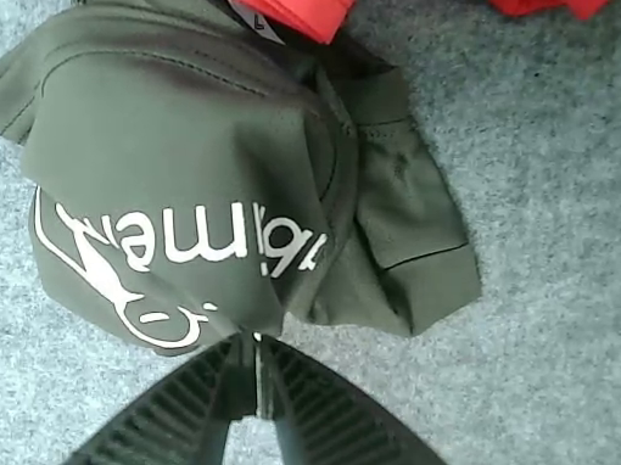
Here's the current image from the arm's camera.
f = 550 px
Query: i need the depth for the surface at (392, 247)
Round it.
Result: 8 inches
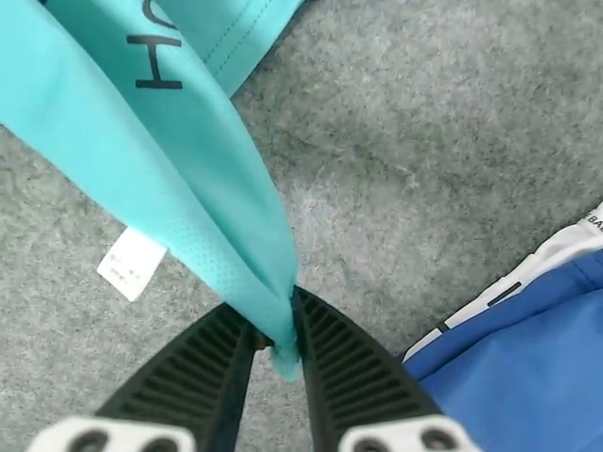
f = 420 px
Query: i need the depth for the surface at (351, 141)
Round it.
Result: 8 inches
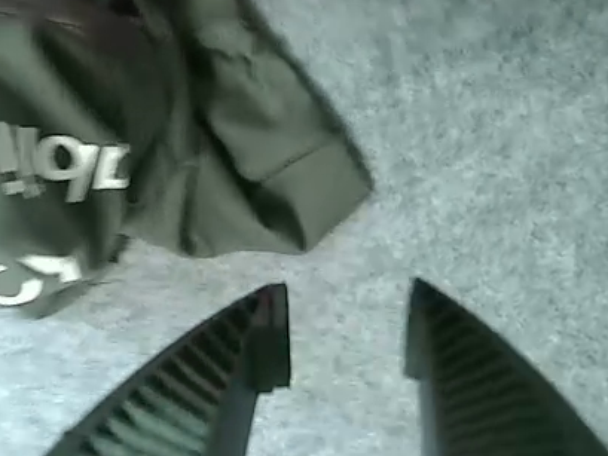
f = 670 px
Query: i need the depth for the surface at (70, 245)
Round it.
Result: 7 inches
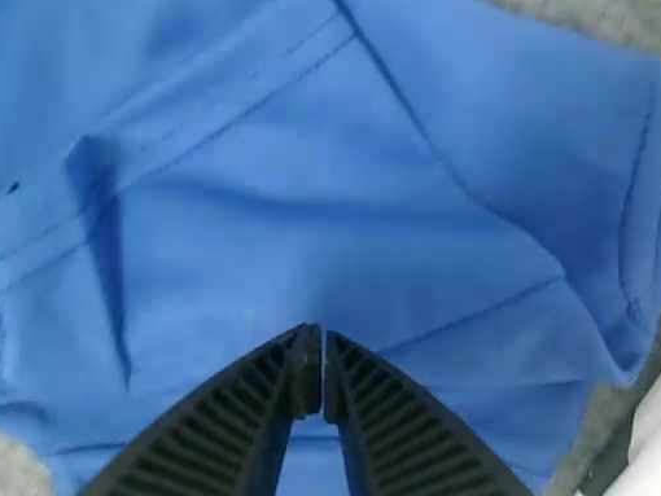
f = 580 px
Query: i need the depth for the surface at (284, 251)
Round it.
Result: 6 inches
